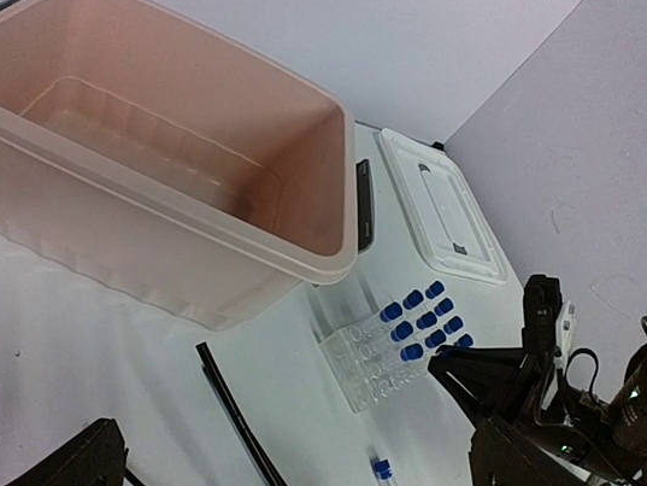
Question: Could you work out the distance between the surface at 352,255 and the surface at 181,28? Report lengths in centimeters. Just the number.
Answer: 24.7

Question: Could you work out the distance between the surface at 192,372 and the surface at 217,280? Report lengths in centimeters. Just the number.
Answer: 8.9

Question: Could you work out the distance between the surface at 347,91 and the surface at 140,475? Report lengths in centimeters. Just the number.
Answer: 63.4

Question: Measured from the camera, is the surface at 217,280 farther than the surface at 510,245?
Answer: No.

Question: How far from the camera would you say the surface at 140,475 is? Report lengths in centimeters. Just the number.
Answer: 22.5

